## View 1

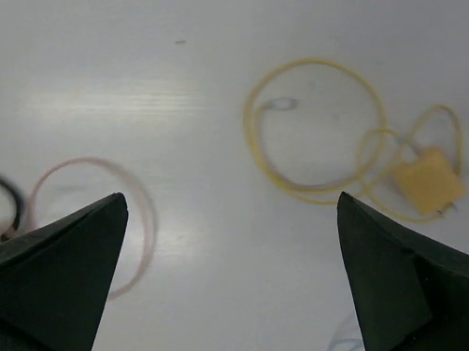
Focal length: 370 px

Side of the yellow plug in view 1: right.
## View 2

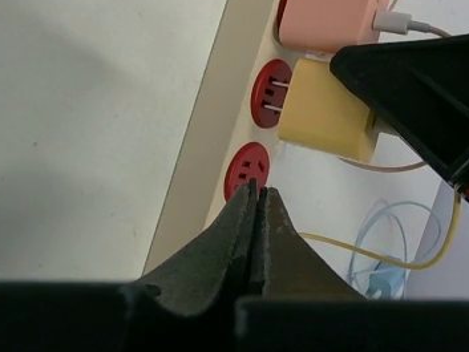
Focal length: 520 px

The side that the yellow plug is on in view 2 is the right.
